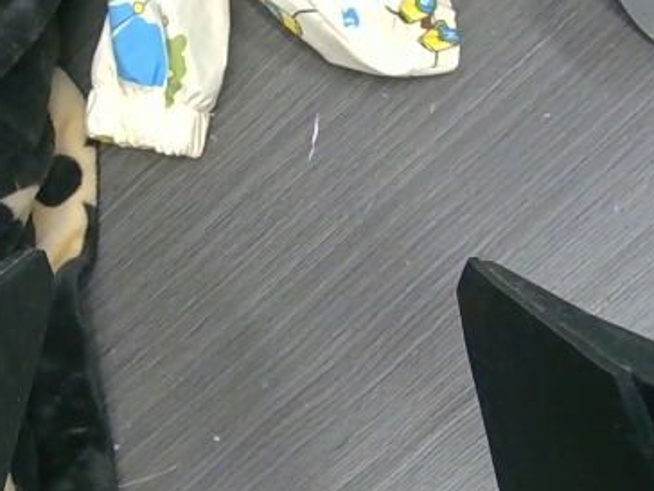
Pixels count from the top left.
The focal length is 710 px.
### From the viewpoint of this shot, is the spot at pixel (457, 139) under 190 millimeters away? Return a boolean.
false

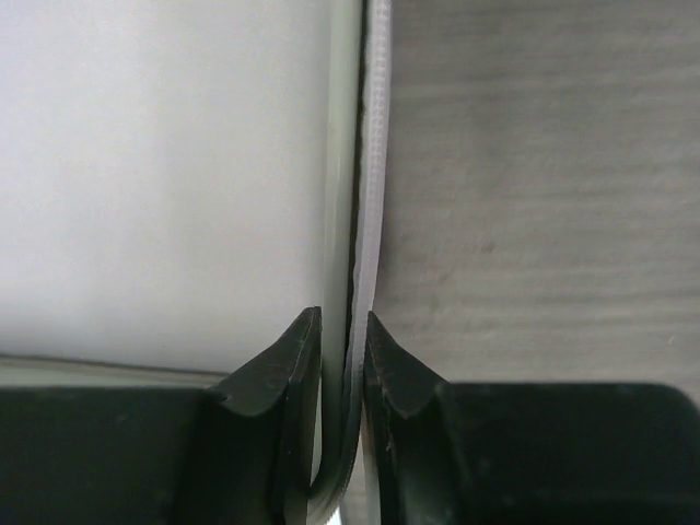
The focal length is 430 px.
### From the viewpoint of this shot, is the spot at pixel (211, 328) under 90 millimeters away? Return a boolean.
false

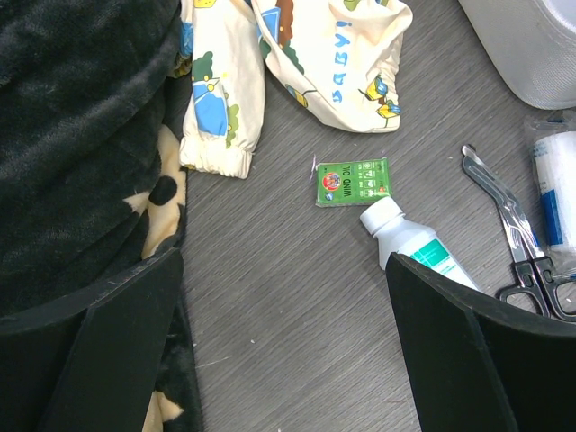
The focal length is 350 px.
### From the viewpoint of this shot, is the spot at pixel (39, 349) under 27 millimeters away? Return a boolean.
false

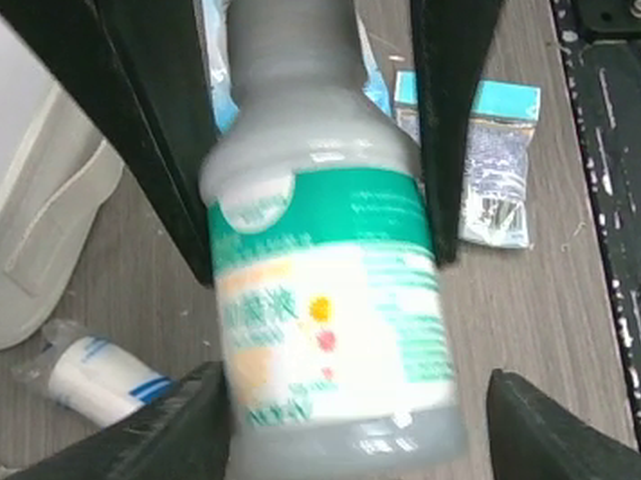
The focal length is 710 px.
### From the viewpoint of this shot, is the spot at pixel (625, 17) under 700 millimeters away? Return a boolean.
true

